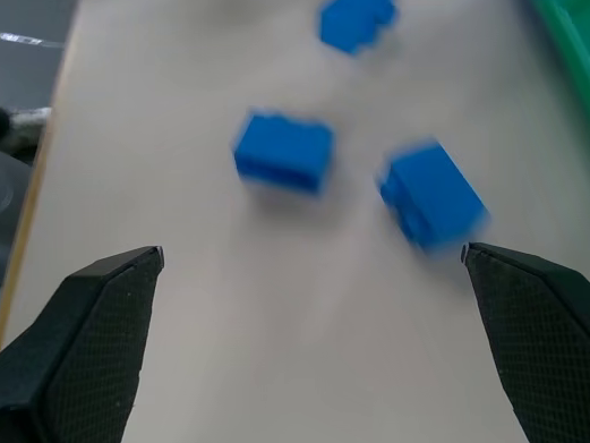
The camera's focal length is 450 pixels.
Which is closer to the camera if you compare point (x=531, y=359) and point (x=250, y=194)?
Between point (x=531, y=359) and point (x=250, y=194), the one more in the foreground is point (x=531, y=359).
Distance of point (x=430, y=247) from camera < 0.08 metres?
No.
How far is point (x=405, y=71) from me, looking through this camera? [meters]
Seen from the camera, point (x=405, y=71) lies at a depth of 0.207 metres.
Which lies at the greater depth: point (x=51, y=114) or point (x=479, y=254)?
Between point (x=51, y=114) and point (x=479, y=254), the object deeper in the scene is point (x=51, y=114).
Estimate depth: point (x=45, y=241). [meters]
From the look of it, point (x=45, y=241) is 0.168 metres from the camera.
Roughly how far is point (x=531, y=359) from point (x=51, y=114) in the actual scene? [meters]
Measured point to point, point (x=531, y=359) and point (x=51, y=114) are 0.200 metres apart.
